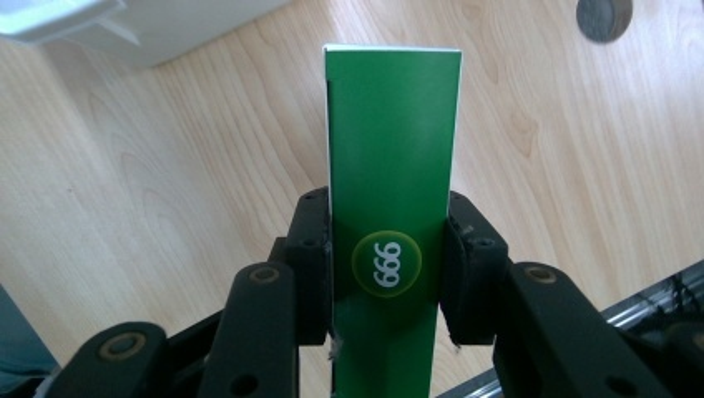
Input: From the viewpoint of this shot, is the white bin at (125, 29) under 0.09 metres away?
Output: no
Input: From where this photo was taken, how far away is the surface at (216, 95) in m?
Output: 0.263
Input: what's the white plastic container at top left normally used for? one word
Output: Storage
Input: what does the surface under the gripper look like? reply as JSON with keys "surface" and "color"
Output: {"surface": "wood-grain", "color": "light brown"}
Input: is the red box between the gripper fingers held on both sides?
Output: Yes, but the box is green.
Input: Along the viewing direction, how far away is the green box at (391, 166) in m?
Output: 0.084
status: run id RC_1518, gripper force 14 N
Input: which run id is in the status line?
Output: The run id is RC_1518.
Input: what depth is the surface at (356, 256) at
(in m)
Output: 0.090
